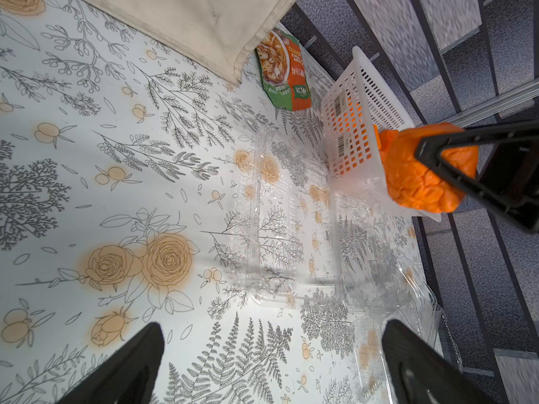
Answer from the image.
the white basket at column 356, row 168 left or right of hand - right
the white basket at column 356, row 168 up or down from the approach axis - down
